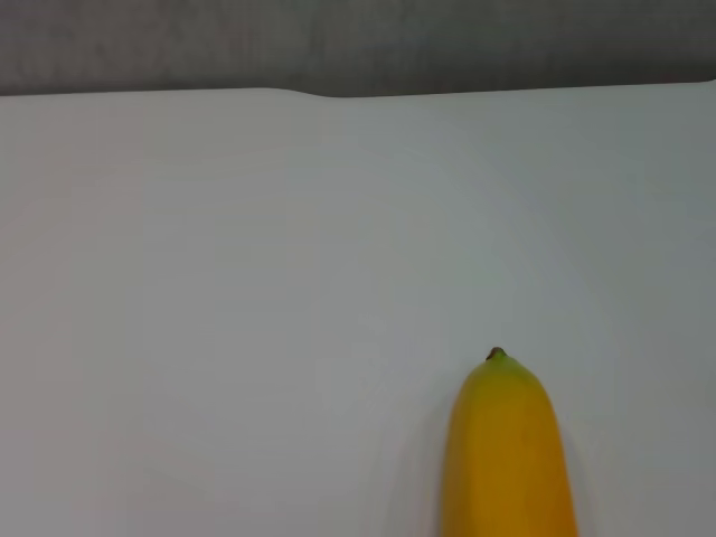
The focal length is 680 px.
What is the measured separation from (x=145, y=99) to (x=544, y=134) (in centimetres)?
25.4

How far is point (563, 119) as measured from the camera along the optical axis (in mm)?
458

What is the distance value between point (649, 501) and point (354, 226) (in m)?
0.185

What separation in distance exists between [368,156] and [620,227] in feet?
0.483

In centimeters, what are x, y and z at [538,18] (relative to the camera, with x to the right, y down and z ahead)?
(12.9, -17.4, 47.2)

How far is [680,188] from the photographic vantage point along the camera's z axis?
1.340ft

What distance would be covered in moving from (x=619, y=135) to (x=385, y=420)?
0.907ft

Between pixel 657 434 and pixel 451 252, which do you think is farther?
pixel 451 252

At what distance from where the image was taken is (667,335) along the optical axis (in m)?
0.324

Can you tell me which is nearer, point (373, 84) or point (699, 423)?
point (699, 423)

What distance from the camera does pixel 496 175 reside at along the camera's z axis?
1.321 feet

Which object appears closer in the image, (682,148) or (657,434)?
(657,434)

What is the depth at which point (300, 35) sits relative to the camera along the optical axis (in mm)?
441

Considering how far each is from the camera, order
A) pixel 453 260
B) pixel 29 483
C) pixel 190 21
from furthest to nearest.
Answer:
1. pixel 190 21
2. pixel 453 260
3. pixel 29 483

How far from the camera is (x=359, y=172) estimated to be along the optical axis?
1.289ft

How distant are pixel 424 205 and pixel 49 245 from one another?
0.193 m

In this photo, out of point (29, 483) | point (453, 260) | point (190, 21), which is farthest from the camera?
point (190, 21)

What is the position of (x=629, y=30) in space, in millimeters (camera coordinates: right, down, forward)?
(200, -173, 494)

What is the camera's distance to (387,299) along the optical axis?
0.326m

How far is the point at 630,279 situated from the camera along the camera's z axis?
349mm

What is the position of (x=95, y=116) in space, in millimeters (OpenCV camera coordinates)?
(-153, -93, 413)

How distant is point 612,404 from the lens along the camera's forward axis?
0.964ft

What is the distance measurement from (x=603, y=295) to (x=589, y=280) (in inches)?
0.45
